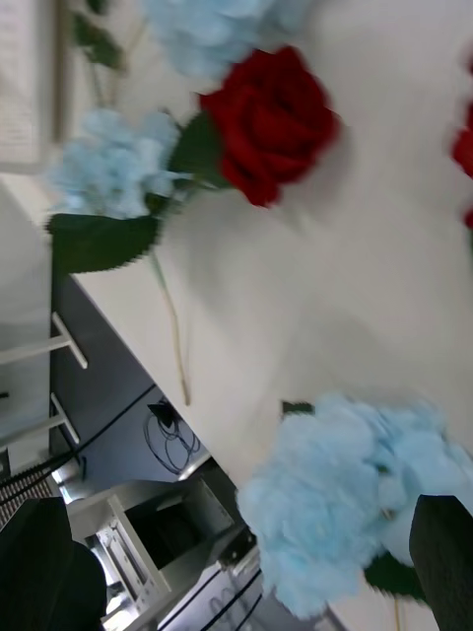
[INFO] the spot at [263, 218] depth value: 312 millimeters.
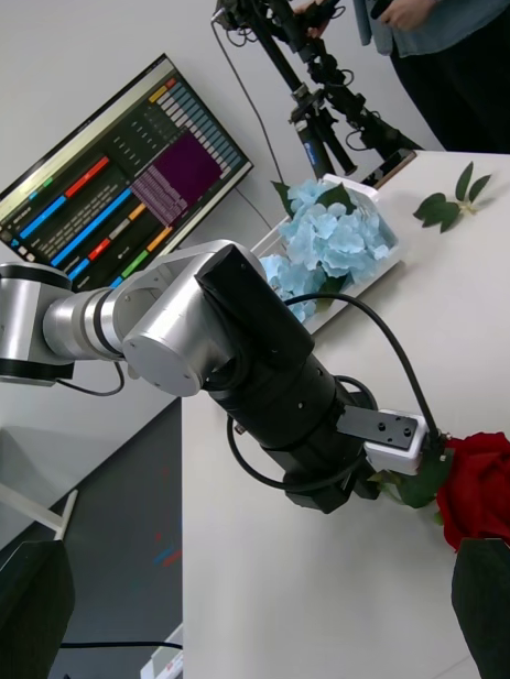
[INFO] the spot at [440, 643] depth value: 309 millimeters.
